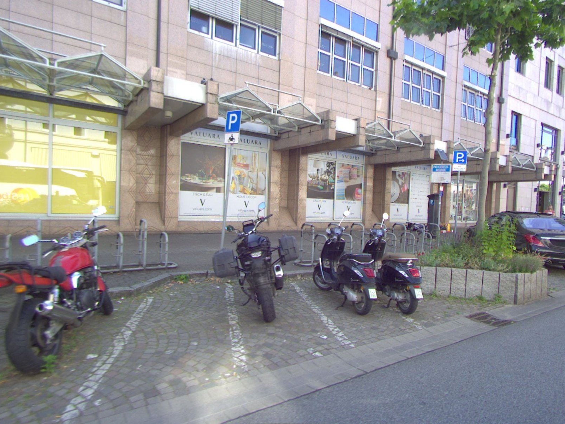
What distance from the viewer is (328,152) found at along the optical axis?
613 inches

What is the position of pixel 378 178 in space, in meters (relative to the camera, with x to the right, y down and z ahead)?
(4.84, -1.64, 17.66)

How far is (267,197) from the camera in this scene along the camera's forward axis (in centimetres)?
1373

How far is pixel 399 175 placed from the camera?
18.4 meters

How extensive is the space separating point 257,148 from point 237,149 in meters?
0.87

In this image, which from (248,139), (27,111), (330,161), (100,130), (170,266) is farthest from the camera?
(330,161)

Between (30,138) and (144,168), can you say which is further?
(144,168)

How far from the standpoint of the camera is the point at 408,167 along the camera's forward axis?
1875cm

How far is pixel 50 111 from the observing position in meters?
10.1

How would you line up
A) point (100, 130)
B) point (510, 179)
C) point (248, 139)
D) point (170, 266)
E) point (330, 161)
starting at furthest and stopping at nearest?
1. point (510, 179)
2. point (330, 161)
3. point (248, 139)
4. point (100, 130)
5. point (170, 266)

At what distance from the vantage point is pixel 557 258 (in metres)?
8.86

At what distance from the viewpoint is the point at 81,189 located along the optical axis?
10818 mm

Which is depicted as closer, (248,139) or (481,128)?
(481,128)

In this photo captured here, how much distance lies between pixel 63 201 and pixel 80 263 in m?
7.95

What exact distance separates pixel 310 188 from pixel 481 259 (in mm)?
9294

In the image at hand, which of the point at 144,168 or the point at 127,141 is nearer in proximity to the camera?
the point at 127,141

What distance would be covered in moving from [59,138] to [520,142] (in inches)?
1140

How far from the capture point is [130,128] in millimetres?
10805

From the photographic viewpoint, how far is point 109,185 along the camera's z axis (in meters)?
11.3

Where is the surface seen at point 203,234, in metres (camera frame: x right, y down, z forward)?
(-2.55, 0.71, 11.19)

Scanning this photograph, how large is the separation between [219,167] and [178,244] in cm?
428

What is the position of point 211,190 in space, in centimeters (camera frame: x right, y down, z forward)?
(-257, -76, 1260)

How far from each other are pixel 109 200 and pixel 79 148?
5.70ft
